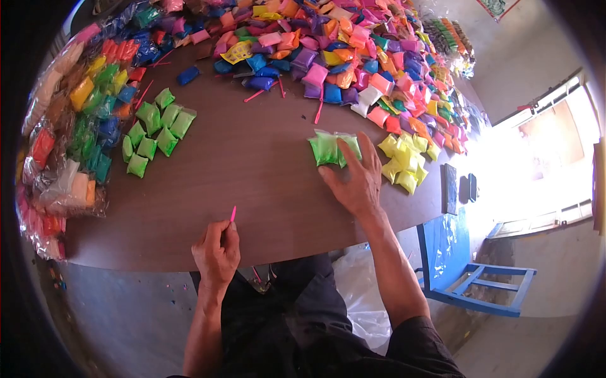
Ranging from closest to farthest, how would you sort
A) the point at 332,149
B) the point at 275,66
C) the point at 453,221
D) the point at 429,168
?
the point at 332,149 < the point at 275,66 < the point at 429,168 < the point at 453,221

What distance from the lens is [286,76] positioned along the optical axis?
45.1cm

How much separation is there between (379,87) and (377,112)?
0.254ft

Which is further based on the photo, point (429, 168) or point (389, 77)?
point (429, 168)

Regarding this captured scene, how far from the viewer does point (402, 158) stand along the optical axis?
44.2 centimetres

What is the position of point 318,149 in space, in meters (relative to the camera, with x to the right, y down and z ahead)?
(0.013, -0.074, 0.391)

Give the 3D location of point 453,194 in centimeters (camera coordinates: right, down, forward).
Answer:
(45.8, 2.6, 50.8)

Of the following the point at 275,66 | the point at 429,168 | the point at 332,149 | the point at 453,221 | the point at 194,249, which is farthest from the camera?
the point at 453,221

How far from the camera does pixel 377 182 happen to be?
36.8 cm

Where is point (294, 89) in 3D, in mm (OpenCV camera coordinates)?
(-45, -248, 450)

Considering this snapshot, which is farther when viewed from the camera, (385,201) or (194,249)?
(385,201)

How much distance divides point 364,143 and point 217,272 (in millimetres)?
362

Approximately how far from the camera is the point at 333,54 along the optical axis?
1.427ft

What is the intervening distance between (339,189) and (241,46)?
0.440 m

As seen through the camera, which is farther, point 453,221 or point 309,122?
point 453,221

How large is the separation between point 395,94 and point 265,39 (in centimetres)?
38.8

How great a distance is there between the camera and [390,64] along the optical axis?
0.470 m

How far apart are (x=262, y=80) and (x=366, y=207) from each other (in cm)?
37.9

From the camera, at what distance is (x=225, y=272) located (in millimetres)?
281

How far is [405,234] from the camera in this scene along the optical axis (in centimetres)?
118.8

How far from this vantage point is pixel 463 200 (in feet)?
1.807

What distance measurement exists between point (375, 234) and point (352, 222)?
7.2 centimetres

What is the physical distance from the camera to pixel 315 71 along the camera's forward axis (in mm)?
424
